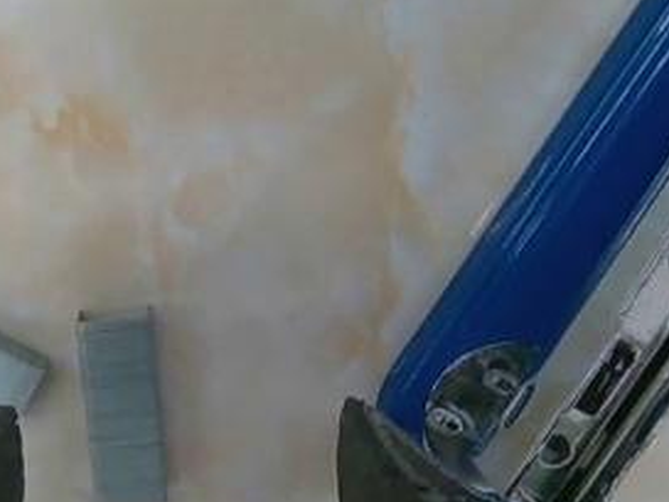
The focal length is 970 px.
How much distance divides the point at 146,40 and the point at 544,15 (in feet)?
0.220

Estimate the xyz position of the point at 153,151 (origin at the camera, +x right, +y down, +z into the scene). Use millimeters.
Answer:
(-31, -17, 161)

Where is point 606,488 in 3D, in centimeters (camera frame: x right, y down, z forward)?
(4.3, 3.8, 15.8)

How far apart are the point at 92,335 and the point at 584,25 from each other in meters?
0.099

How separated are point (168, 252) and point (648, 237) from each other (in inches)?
3.04

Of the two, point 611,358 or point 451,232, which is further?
point 451,232

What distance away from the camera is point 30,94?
0.154 metres

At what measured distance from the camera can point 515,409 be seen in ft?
0.522

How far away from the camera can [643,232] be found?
0.159 meters

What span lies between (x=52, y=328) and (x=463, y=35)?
3.39 inches

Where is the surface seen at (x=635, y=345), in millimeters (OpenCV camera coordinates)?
(46, 15, 155)

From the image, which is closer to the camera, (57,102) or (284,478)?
(57,102)

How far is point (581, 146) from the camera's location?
169 millimetres

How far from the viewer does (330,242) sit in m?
0.171

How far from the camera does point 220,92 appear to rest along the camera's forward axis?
161 mm

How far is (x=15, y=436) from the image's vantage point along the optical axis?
13.1 cm

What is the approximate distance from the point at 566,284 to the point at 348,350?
1.55 inches

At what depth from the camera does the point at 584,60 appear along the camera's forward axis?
0.173 m

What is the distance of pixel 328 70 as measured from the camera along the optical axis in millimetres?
164
